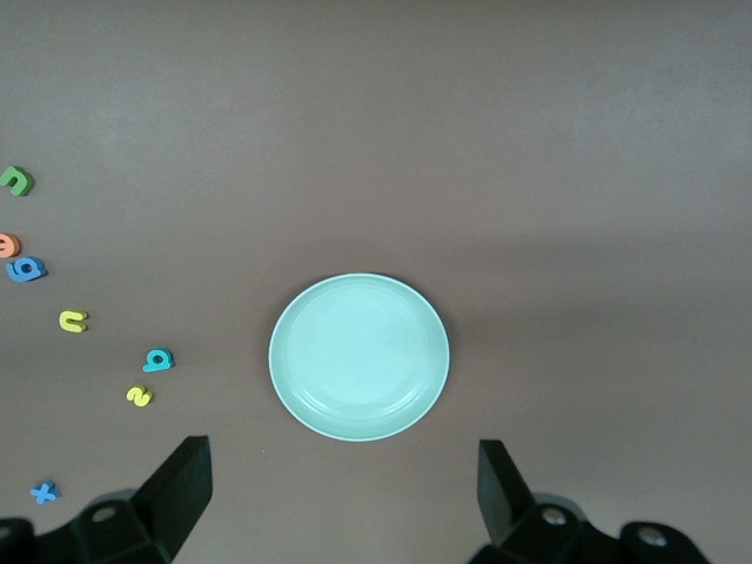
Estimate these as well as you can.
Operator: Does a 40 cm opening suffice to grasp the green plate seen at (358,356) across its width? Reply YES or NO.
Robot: YES
